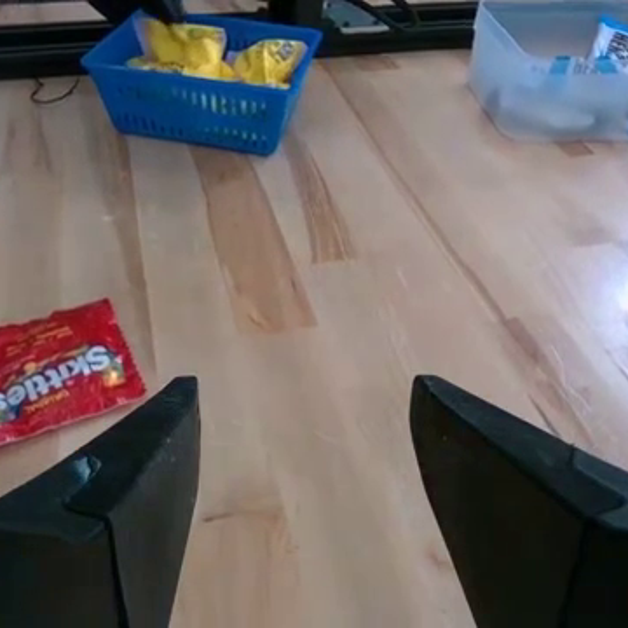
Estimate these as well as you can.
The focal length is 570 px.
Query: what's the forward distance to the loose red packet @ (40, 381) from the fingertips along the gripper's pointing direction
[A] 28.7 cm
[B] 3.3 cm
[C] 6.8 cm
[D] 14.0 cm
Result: D
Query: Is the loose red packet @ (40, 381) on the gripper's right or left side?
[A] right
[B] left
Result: B
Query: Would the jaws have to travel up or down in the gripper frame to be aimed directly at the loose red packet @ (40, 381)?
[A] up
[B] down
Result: B
